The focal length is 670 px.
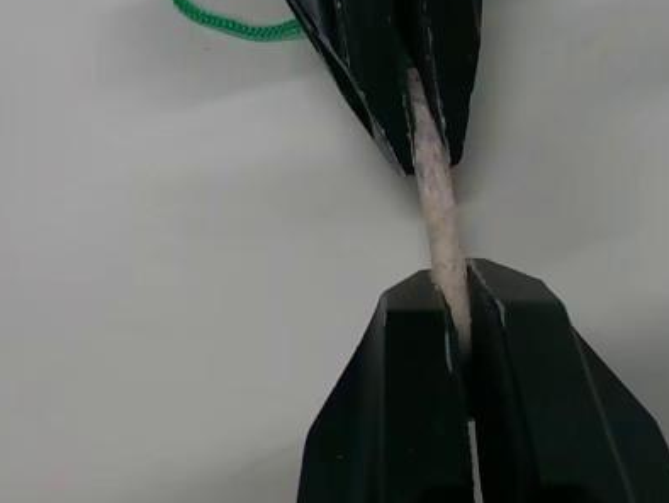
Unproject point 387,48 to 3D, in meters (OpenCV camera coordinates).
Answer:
(0.008, -0.029, 0.095)

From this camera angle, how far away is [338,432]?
0.07 metres

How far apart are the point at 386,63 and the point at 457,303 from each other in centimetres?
3.6

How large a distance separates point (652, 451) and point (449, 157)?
0.05 meters

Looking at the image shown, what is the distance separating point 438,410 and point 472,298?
0.96 inches

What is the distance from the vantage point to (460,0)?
0.10 meters

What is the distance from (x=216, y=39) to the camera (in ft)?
0.42

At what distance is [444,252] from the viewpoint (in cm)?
8.7

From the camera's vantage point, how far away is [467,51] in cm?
9.7

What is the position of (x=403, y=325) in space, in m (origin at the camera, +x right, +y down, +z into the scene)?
(0.007, 0.008, 0.072)

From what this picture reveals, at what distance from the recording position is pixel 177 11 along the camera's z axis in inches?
5.19

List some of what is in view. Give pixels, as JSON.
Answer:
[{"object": "lace", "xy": [201, 14]}]

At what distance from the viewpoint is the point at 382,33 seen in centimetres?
9.4

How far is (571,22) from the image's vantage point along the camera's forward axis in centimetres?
11.9
